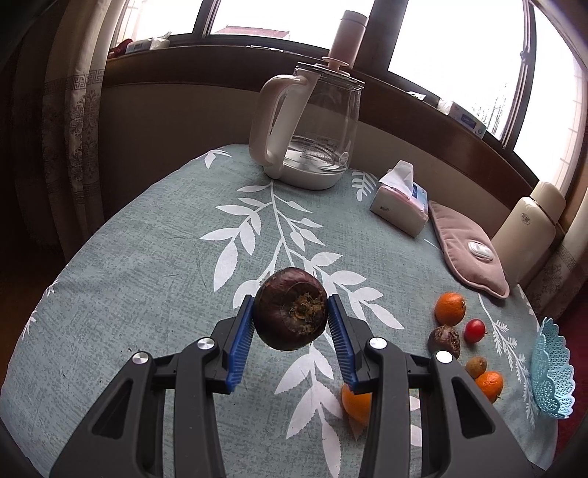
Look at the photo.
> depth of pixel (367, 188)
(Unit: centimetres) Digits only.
40.6
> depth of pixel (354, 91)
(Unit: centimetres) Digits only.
27.0
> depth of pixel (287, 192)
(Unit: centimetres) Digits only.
31.5
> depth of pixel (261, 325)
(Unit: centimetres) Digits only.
10.3
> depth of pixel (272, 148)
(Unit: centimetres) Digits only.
30.6
